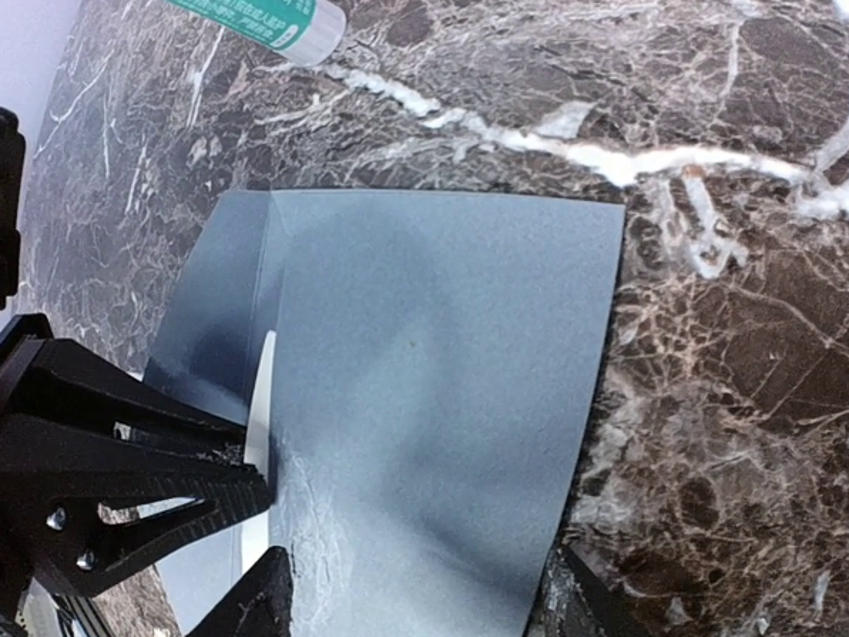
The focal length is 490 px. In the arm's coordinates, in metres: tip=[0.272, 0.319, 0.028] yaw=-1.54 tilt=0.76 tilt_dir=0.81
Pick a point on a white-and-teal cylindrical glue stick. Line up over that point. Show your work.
White-and-teal cylindrical glue stick: pixel (281, 14)
Spot straight below the gripper: (453, 548)
Error right in the picture ≈ -0.042 m
Error up in the picture ≈ 0.144 m
Picture right, in the arm's axes = (cos(yaw), sin(yaw)) = (cos(-1.54), sin(-1.54)) = (0.031, -1.000)
Picture up, in the arm's axes = (-sin(yaw), cos(yaw)) = (1.000, 0.031)
Move = error right × picture right + error up × picture up = -0.042 × (0.031, -1.000) + 0.144 × (1.000, 0.031) = (0.143, 0.046) m
Target = tip + move = (0.272, 0.319) + (0.143, 0.046) = (0.415, 0.365) m
Length of the move = √(0.143² + 0.046²) = 0.150 m
Lined up already (within 0.02 m)? 0.150 ≥ 0.02, so no
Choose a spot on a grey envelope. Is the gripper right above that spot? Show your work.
Grey envelope: pixel (439, 321)
Spot straight below the gripper: (453, 548)
Error right in the picture ≈ -0.004 m
Error up in the picture ≈ 0.054 m
Picture right, in the arm's axes = (cos(yaw), sin(yaw)) = (cos(-1.54), sin(-1.54)) = (0.031, -1.000)
Picture up, in the arm's axes = (-sin(yaw), cos(yaw)) = (1.000, 0.031)
Move = error right × picture right + error up × picture up = -0.004 × (0.031, -1.000) + 0.054 × (1.000, 0.031) = (0.054, 0.006) m
Target = tip + move = (0.272, 0.319) + (0.054, 0.006) = (0.326, 0.325) m
Length of the move = √(0.054² + 0.006²) = 0.054 m
Lined up (within 0.02 m)? 0.054 ≥ 0.02, so no
